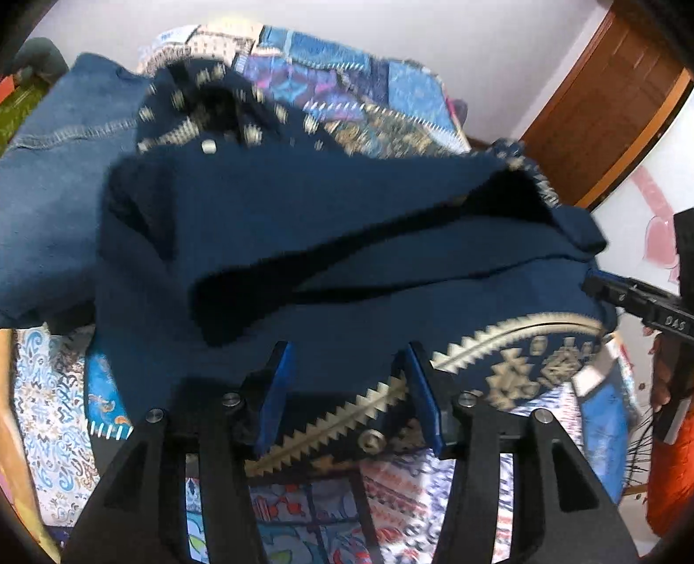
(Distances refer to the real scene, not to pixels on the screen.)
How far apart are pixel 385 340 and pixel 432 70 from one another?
166.1 cm

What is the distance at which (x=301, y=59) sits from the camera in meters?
0.402

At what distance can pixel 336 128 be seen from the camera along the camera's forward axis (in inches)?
10.06

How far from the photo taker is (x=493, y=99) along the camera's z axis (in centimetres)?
135.3

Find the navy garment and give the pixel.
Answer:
(349,261)

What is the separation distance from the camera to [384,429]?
0.109 m

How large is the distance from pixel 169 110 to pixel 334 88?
27.6cm

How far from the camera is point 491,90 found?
128.2 centimetres

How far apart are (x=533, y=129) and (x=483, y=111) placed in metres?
0.492

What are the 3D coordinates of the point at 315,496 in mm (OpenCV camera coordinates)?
(-19, 123, 119)

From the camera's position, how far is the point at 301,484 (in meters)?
0.124

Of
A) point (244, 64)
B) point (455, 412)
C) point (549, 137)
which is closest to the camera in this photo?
point (455, 412)

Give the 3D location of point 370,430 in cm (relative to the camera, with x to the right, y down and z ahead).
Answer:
(1.1, 6.7, 10.9)

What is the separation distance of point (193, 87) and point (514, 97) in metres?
2.173

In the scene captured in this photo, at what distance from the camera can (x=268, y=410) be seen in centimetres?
7.9

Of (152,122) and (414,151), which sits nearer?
(152,122)

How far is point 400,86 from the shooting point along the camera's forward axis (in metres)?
0.490

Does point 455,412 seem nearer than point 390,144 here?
Yes
